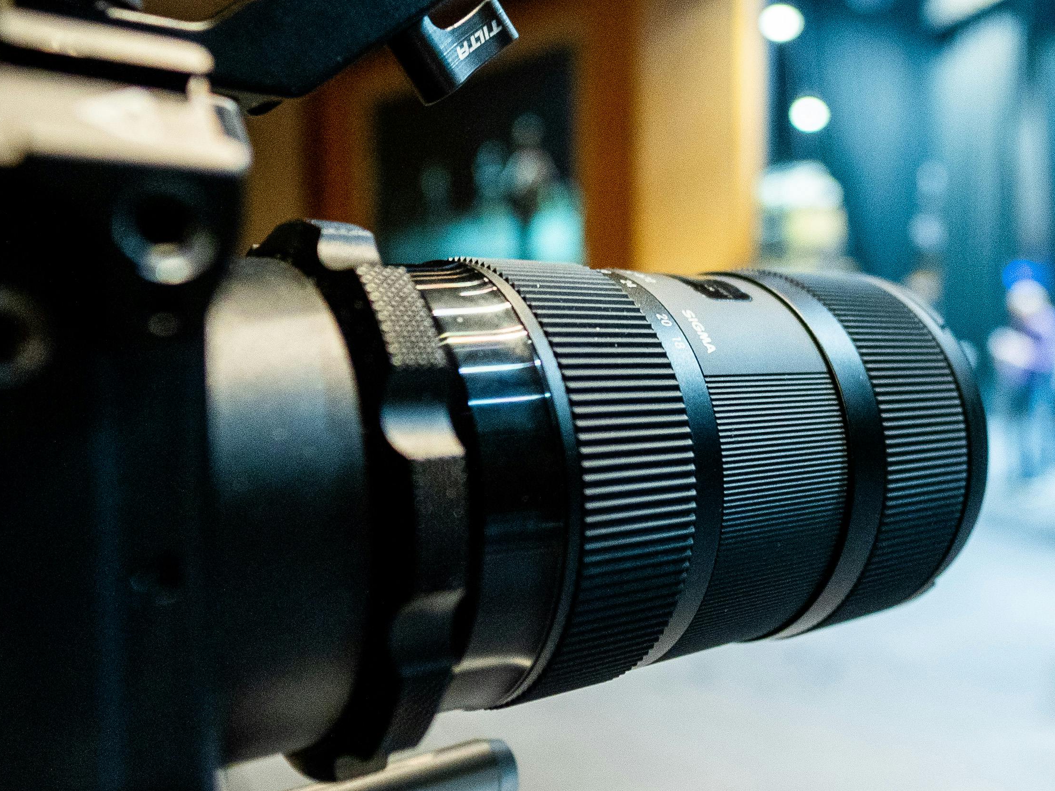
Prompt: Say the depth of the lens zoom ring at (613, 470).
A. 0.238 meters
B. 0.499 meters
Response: A

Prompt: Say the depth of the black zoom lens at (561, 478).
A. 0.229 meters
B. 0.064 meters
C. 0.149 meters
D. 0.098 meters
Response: A

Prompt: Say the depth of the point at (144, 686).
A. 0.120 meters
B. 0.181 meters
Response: B

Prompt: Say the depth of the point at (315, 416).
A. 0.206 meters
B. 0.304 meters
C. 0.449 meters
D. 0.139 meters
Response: A

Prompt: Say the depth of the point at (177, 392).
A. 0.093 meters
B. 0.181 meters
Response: B

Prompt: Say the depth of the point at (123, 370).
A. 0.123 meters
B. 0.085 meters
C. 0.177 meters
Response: C

